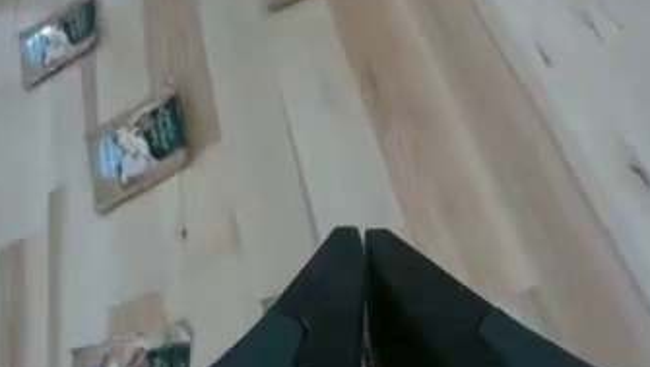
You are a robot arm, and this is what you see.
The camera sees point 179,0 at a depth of 17.6 inches.
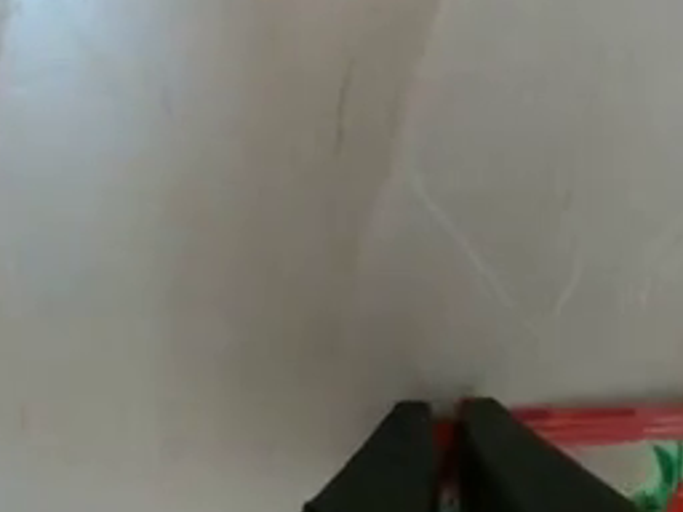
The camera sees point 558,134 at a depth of 3.8 inches.
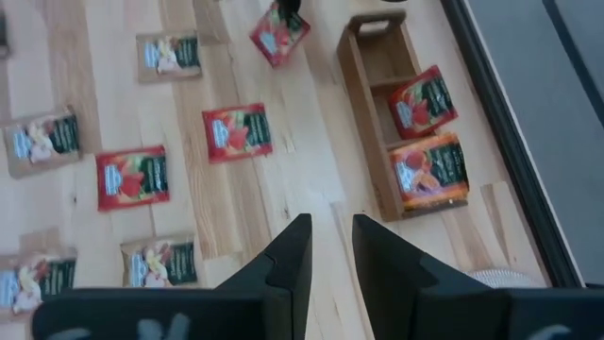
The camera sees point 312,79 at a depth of 15.8 inches.
